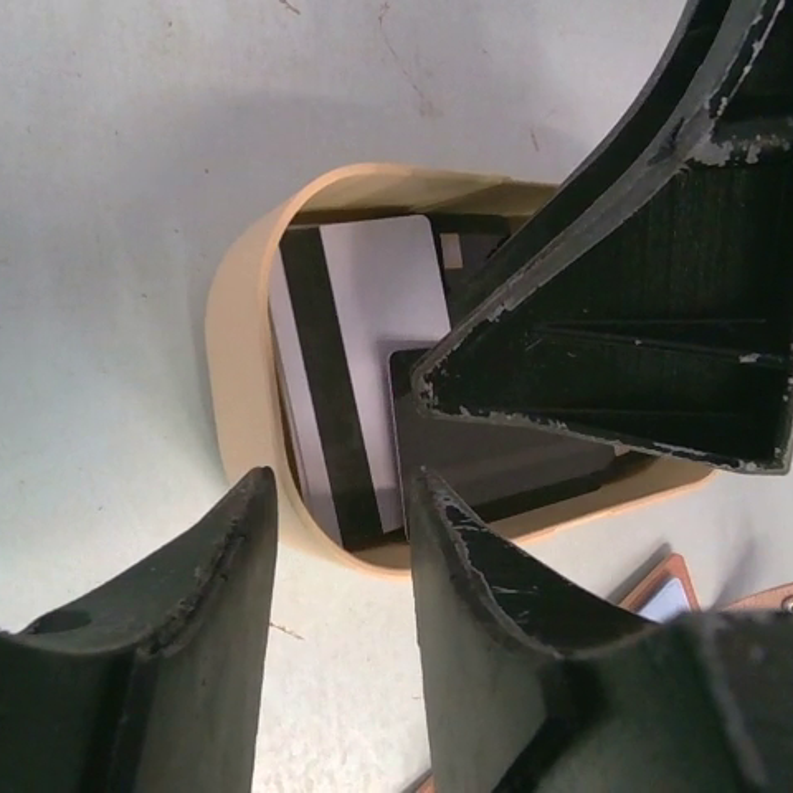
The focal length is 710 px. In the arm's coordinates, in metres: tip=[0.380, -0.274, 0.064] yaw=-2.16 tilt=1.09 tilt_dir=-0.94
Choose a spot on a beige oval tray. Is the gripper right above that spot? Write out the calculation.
Beige oval tray: pixel (362, 190)
Where the gripper would land: (235, 481)
Offset right in the image: about 0.020 m
Offset up in the image: about 0.075 m
Image right, in the arm's axes = (cos(yaw), sin(yaw)) = (cos(-2.16), sin(-2.16)) = (-0.556, -0.831)
Image up, in the arm's axes = (-sin(yaw), cos(yaw)) = (0.831, -0.556)
Move = offset right * image right + offset up * image up = 0.020 * (-0.556, -0.831) + 0.075 * (0.831, -0.556) = (0.051, -0.058) m
New position = tip + move = (0.380, -0.274) + (0.051, -0.058) = (0.431, -0.332) m
Distance to move = sqrt(0.051^2 + (-0.058)^2) = 0.077 m
Lined up (within 0.02 m)? 0.077 >= 0.02, so no
